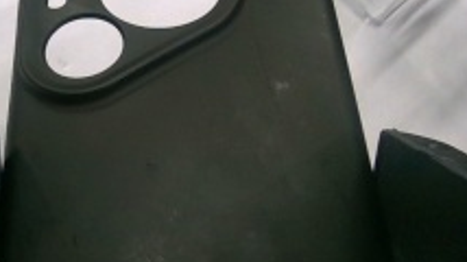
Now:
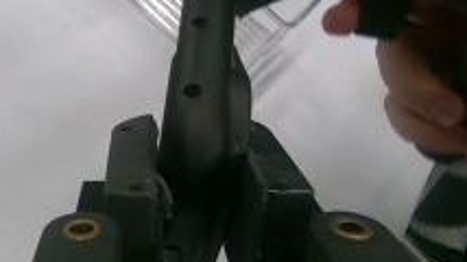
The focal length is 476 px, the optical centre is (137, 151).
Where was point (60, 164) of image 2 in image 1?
hidden
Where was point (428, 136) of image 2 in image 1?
out of view
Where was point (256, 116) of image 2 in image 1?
[413, 63]
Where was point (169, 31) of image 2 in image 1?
out of view
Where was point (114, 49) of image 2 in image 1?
out of view
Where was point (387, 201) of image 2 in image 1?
out of view
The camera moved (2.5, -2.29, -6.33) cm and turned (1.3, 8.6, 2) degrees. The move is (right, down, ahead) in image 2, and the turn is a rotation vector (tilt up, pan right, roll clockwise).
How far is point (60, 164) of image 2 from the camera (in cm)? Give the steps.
Match in image 1: hidden, so can't triangulate
Depth by eye ≈ 27.1 cm
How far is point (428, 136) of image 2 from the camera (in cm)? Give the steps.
Match in image 1: out of view, so can't triangulate
Depth by eye ≈ 20.9 cm
